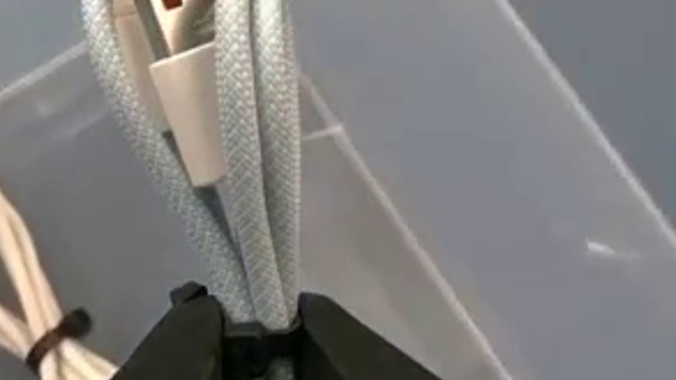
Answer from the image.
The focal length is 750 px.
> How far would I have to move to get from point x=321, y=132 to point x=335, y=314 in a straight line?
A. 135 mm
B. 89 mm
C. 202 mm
A. 135 mm
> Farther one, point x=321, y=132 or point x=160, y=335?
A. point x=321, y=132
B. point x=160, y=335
A. point x=321, y=132
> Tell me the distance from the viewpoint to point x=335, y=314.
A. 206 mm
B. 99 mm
B. 99 mm
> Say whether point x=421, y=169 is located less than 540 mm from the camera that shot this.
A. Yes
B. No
A. Yes
